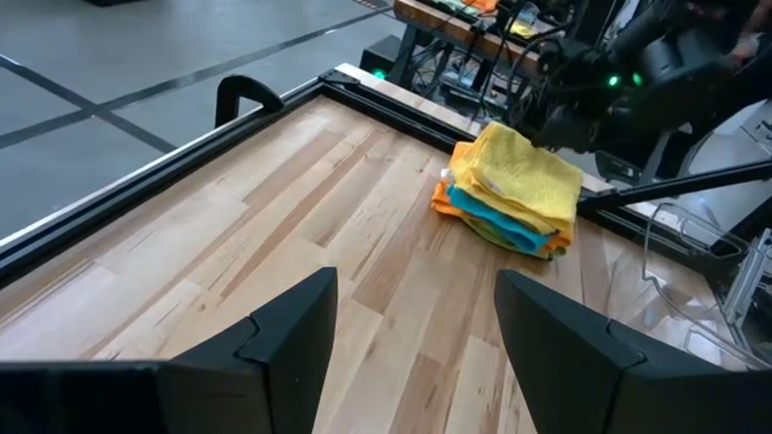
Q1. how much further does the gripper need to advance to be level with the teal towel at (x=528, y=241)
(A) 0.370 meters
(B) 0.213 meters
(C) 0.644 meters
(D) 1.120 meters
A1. A

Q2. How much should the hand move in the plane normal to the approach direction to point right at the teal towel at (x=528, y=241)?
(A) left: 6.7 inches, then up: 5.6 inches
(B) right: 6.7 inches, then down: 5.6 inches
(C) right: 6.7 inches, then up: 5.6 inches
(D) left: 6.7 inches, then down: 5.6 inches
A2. B

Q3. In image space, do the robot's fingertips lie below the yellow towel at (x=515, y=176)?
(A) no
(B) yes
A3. B

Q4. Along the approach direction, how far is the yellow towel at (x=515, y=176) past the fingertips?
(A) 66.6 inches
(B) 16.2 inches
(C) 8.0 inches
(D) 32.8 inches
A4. B

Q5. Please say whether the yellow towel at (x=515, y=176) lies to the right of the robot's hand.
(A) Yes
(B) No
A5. A

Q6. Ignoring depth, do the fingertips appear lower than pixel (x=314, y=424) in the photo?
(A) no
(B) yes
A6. A

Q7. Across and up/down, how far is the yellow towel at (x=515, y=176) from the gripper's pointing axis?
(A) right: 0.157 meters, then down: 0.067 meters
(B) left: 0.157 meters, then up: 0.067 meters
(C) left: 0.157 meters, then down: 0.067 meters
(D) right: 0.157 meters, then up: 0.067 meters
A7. A

